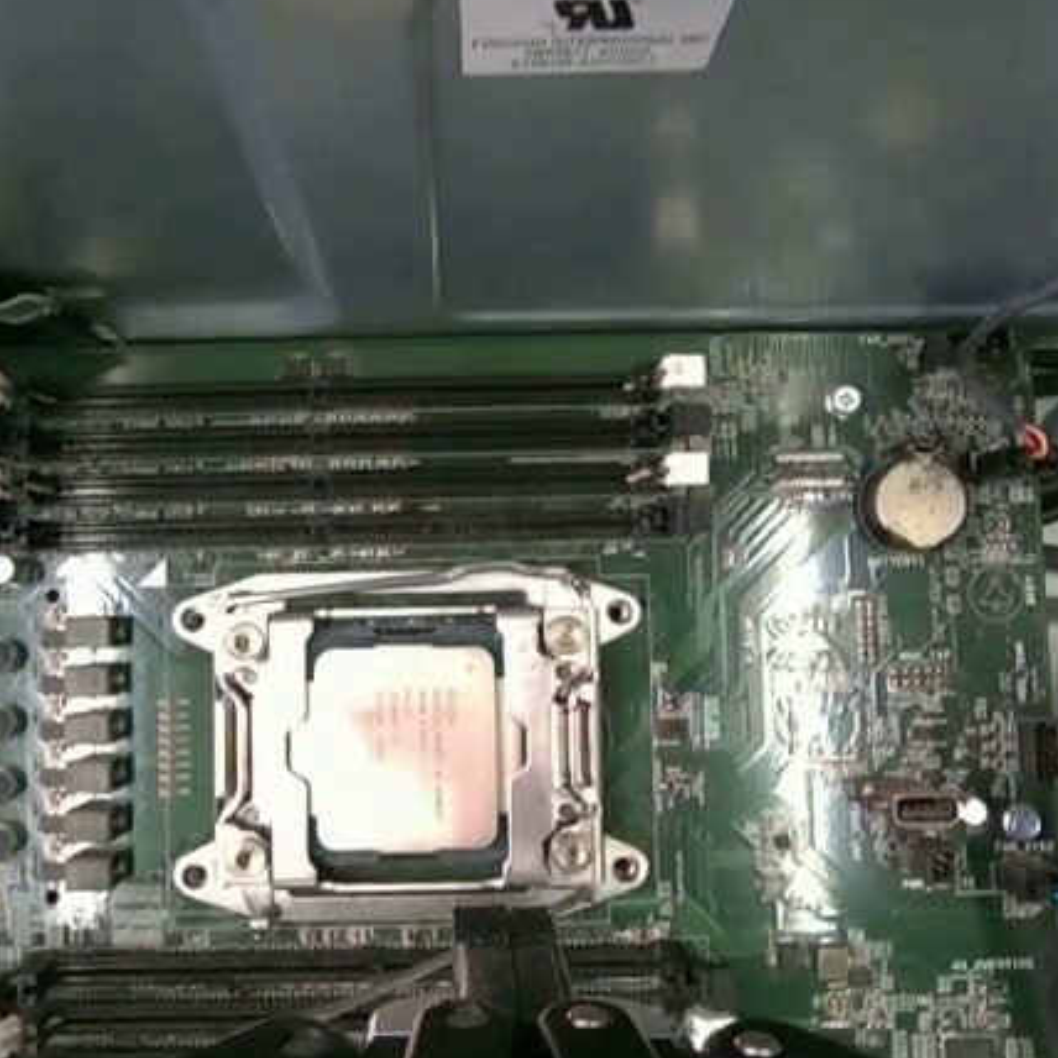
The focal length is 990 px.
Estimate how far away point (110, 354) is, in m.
0.22
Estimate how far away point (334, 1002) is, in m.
0.20
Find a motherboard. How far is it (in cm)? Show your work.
Pixel: (119, 690)
Opposite edges: (349, 341), (362, 989)
Size in pixels = sqrt((362 - 349)^2 + (989 - 341)^2) = 648 px
Actual size: about 14.2 cm
Distance = focal length * actual size / size in pixels = 990 * 14.2 / 648 = 21.7 cm
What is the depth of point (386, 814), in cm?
20.7
